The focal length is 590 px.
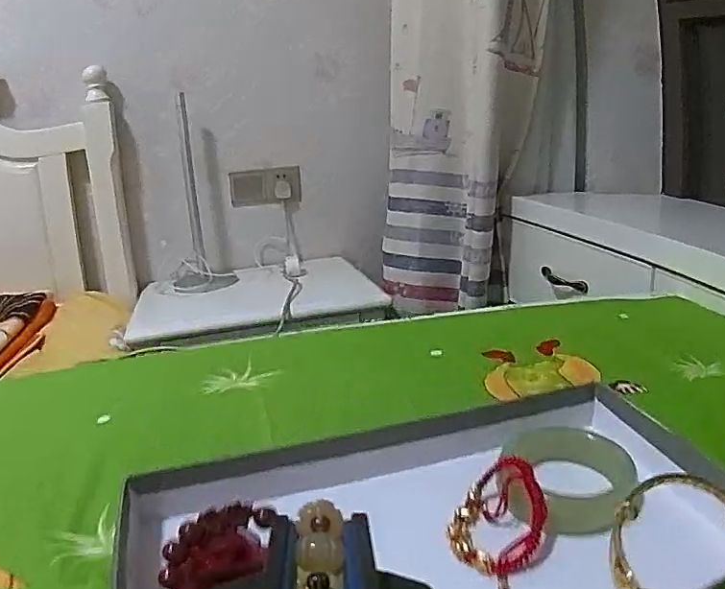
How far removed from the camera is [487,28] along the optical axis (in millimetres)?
896

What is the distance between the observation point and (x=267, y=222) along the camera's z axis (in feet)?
4.764

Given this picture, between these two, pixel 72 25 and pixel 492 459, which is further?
pixel 72 25

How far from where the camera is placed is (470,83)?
103.1 cm

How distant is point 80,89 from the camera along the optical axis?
4.093ft

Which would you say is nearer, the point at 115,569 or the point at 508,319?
the point at 115,569

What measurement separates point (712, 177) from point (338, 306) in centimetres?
81.5

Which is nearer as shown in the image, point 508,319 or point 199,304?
point 508,319

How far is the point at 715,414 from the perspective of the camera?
0.364 m

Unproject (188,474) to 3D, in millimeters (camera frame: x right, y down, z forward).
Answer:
(-88, 90, 281)

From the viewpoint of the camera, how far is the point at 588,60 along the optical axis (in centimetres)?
102.6

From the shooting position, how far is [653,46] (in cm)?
105.0

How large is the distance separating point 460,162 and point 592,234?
0.421m

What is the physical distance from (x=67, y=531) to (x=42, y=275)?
1.211 m

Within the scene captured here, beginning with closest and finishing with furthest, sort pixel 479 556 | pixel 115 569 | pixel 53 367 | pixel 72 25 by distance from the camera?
pixel 115 569 → pixel 479 556 → pixel 53 367 → pixel 72 25

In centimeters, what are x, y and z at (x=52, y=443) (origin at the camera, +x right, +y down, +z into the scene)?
(-21.6, 9.9, 36.4)

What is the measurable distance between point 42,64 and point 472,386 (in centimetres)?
130.7

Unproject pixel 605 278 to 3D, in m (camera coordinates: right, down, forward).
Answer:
(0.340, -0.031, 0.786)

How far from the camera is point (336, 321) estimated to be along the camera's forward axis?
113.0 centimetres

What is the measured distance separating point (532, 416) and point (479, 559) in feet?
0.386

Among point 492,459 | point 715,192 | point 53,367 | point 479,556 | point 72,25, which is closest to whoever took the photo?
point 479,556

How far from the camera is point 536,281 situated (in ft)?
3.219

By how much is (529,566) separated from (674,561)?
0.074 m
